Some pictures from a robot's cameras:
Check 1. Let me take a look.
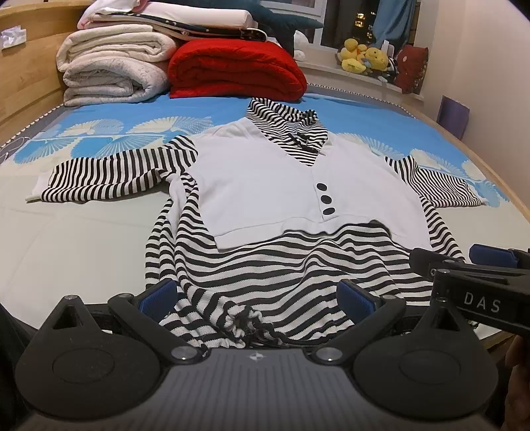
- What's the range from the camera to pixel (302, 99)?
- It's roughly 1.033 meters from the lens.
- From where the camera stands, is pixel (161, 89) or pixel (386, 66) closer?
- Pixel (161, 89) is in front.
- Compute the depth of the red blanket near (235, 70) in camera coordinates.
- I'd estimate 0.838 meters.
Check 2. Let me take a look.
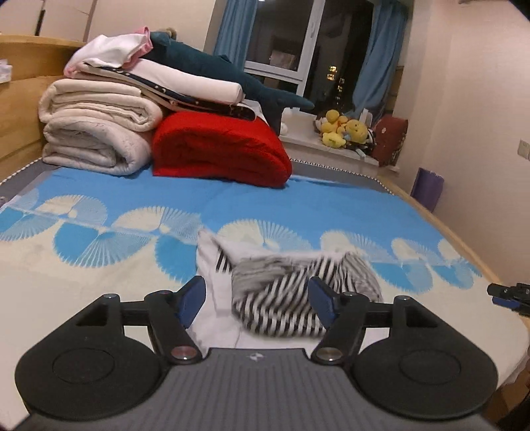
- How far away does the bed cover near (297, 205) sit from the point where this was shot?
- It's roughly 0.943 meters from the lens.
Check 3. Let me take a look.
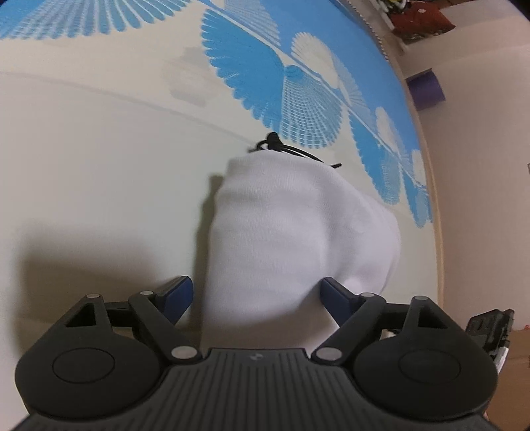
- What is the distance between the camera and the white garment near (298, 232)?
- Maybe 0.145 meters.
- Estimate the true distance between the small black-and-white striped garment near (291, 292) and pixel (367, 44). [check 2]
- 2.490 meters or so.
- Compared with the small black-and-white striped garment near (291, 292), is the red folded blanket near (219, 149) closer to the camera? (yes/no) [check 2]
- no
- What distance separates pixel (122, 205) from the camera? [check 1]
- Its depth is about 0.380 meters.
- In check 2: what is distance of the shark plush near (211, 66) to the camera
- Looks like 0.931 meters.
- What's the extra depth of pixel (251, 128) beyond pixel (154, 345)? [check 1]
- Pixel (251, 128) is 0.557 meters farther back.
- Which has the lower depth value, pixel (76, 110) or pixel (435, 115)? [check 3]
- Pixel (76, 110) sits closer.
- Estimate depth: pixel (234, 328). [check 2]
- That's 0.399 meters.
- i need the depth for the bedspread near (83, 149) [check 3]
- I'd estimate 0.112 meters.
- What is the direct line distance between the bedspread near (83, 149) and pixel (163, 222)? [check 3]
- Estimated: 0.069 meters.
